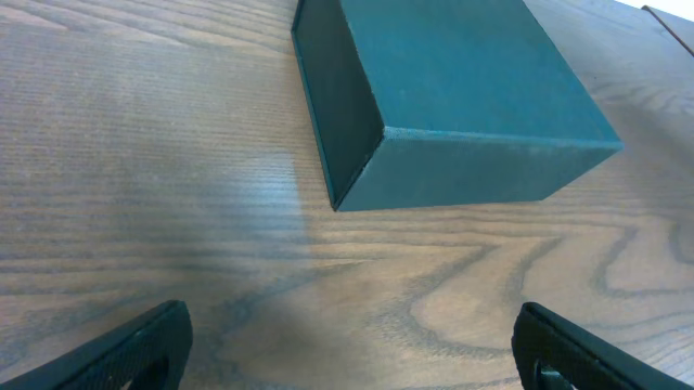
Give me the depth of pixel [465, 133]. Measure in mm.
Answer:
Around 192 mm.
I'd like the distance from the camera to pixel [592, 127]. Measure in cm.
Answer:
The camera is 24.8 cm from pixel [592, 127].
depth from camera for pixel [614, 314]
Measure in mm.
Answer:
Around 278 mm.
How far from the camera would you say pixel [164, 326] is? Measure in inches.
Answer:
Approximately 3.3 in.
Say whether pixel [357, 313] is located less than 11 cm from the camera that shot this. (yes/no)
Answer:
no
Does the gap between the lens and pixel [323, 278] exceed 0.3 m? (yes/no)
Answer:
no
